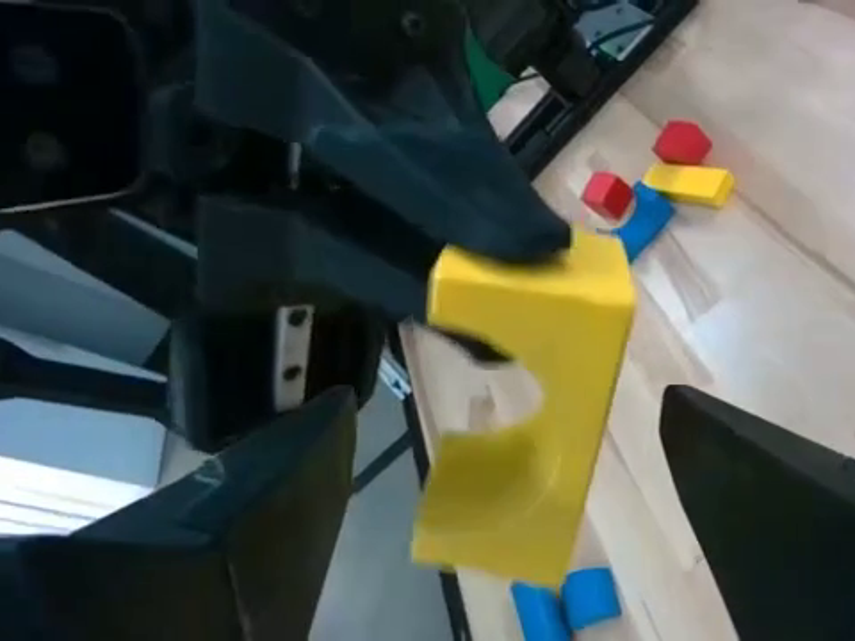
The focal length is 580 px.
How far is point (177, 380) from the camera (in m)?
0.158
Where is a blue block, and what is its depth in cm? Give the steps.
Pixel: (590, 602)
Opposite edges: (564, 603), (614, 591)
Size in pixels = √((614 - 564)² + (603 - 591)²) = 51 px
Actual size ≈ 3.5 cm
Distance = focal length · actual size / size in pixels = 580 · 3.5 / 51 = 39.8 cm
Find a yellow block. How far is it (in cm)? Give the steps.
Pixel: (697, 186)
Opposite edges: (643, 179), (730, 188)
Size in pixels = √((730 - 643)² + (188 - 179)²) = 87 px
Actual size ≈ 7.4 cm
Distance = focal length · actual size / size in pixels = 580 · 7.4 / 87 = 49.3 cm
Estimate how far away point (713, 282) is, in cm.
42.7
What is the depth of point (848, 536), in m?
0.064
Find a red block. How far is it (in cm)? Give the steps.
Pixel: (681, 148)
Opposite edges: (662, 133), (706, 156)
Size in pixels = √((706 - 662)² + (156 - 133)²) = 50 px
Actual size ≈ 4.1 cm
Distance = focal length · actual size / size in pixels = 580 · 4.1 / 50 = 47.6 cm
